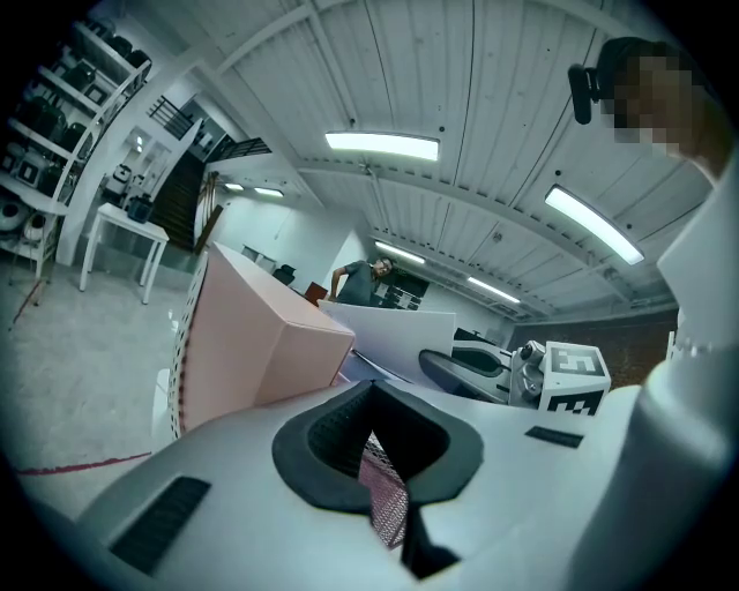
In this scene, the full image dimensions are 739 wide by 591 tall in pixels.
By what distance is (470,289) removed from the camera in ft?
13.649

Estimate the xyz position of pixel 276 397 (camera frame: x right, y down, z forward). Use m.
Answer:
(-0.060, 0.065, 0.093)

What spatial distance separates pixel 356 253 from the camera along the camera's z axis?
401.8 centimetres

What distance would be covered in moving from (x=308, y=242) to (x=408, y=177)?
247.8 cm

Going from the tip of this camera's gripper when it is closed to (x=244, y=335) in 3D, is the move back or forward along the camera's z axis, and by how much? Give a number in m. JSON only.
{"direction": "back", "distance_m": 0.027}

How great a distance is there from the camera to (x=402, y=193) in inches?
98.89

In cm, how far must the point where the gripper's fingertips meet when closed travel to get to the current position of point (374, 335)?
10.9

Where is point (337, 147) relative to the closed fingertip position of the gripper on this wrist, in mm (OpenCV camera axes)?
(-368, -1660, 1428)

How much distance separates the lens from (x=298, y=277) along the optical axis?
3526 mm

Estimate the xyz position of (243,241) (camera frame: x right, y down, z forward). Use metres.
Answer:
(-3.434, -1.438, 3.969)

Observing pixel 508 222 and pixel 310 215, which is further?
pixel 310 215

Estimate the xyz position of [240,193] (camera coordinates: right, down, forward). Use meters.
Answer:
(-4.165, -3.270, 4.347)

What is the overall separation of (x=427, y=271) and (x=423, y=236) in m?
1.174

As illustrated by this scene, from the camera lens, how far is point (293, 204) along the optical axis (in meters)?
3.880

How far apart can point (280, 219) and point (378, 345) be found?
4721 mm

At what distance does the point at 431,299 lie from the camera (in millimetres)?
4591

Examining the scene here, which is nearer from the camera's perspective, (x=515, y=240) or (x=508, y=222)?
(x=508, y=222)

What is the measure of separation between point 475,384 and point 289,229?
448.5cm

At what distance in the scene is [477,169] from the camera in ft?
4.839

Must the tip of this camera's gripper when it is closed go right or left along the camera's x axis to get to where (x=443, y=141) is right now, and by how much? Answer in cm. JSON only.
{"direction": "right", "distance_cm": 73.5}

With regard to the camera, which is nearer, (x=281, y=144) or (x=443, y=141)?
(x=443, y=141)

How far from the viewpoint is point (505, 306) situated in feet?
13.345

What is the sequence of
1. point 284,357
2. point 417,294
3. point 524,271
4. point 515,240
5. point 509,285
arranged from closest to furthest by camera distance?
point 284,357 → point 515,240 → point 524,271 → point 509,285 → point 417,294

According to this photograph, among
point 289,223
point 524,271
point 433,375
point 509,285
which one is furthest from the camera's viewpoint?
point 289,223

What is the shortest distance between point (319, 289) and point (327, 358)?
3.388 m

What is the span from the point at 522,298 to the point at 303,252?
5.022 metres

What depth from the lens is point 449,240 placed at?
3121mm
